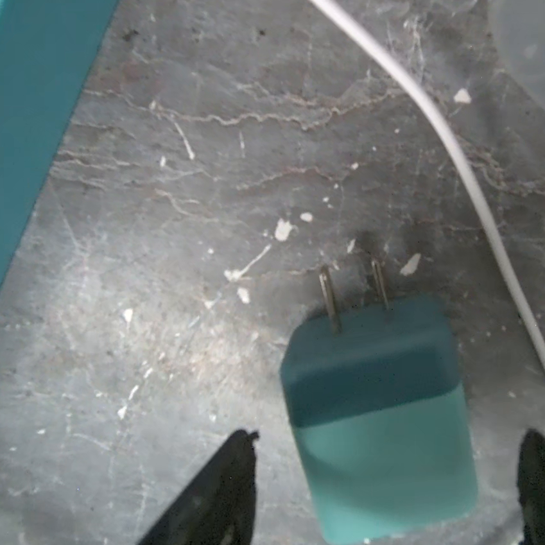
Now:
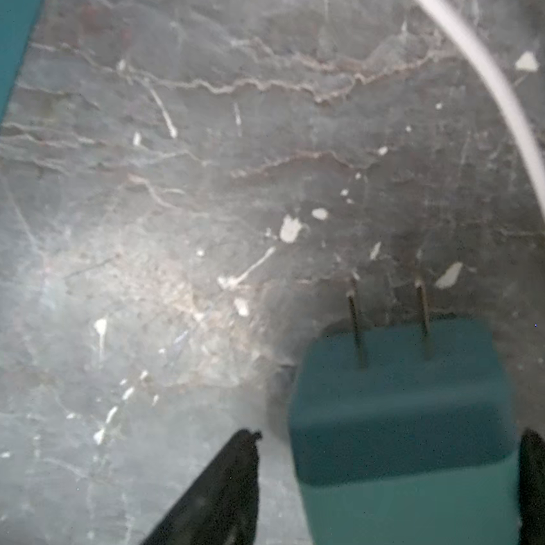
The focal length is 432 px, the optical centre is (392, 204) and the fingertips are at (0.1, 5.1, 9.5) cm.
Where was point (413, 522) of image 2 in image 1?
[382, 452]
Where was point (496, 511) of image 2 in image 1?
[451, 432]
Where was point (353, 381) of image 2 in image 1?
[331, 343]
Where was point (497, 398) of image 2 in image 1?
[441, 343]
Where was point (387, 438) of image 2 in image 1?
[360, 383]
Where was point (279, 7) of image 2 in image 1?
[274, 60]
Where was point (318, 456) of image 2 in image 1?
[306, 401]
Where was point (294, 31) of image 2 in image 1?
[285, 77]
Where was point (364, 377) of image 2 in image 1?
[340, 340]
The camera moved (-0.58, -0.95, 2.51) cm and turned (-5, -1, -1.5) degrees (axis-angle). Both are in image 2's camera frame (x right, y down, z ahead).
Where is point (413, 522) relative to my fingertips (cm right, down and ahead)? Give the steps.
In image 1: (382, 452)
Lens distortion: small
Corrected for the turn = (382, 452) rotated by (5, 1, 1.5) degrees = (384, 404)
Parallax in y = 404 − 522 = -118 px
Pixels from centre = 404 − 204 = 200 px
Depth = (focal length × move down − pixels from centre × move ahead) / parallax = (432 × (-0.95) − 200 × 2.51) / (-118) = (-410.4 − 502) / (-118) = -912.4 / (-118) = 7.7 cm
Right of the camera ≈ 0.4 cm
Down from the camera ≈ 5.3 cm
Offset = (right, down, depth) − fingertips = (0.4, 5.3, 7.7) − (0.1, 5.1, 9.5) = (0.3, 0.2, -1.8) cm
Between the fingers? yes
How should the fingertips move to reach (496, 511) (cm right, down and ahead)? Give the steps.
In image 1: (451, 432)
Lens distortion: small
Corrected for the turn = (451, 432) rotated by (5, 1, 1.5) degrees = (451, 388)
Parallax in y = 388 − 511 = -123 px
Pixels from centre = 388 − 204 = 184 px
Depth = (focal length × move down − pixels from centre × move ahead) / parallax = (432 × (-0.95) − 184 × 2.51) / (-123) = (-410.4 − 461.84) / (-123) = -872.24 / (-123) = 7.1 cm
Right of the camera ≈ 1.7 cm
Down from the camera ≈ 4.7 cm
Offset = (right, down, depth) − fingertips = (1.7, 4.7, 7.1) − (0.1, 5.1, 9.5) = (1.6, -0.4, -2.4) cm
Between the fingers? maybe
